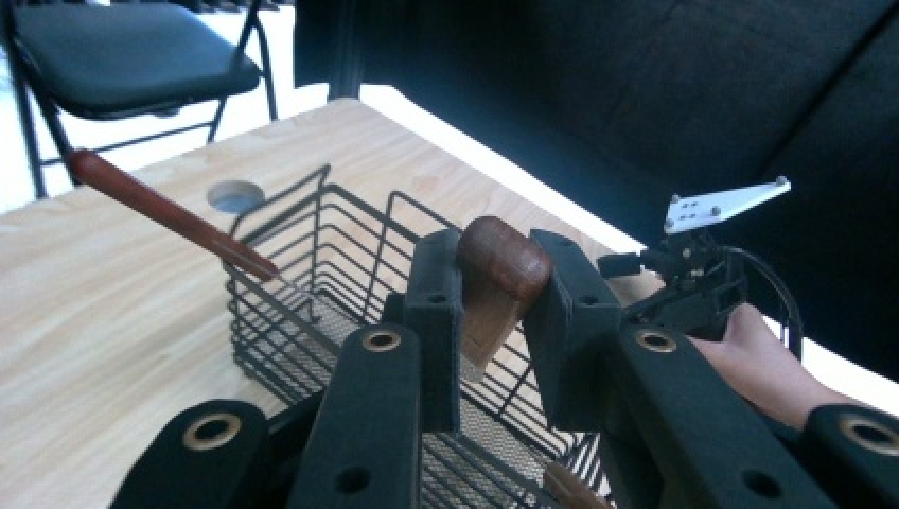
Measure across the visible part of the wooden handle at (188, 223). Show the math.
Actual size ≈ 9.6 cm
Edges: (69, 157), (277, 272)
Apparent size = sqrt((277 - 69)^2 + (272 - 157)^2) = 238 px
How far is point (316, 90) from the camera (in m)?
1.48
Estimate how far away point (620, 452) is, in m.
0.07
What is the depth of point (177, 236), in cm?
37.9
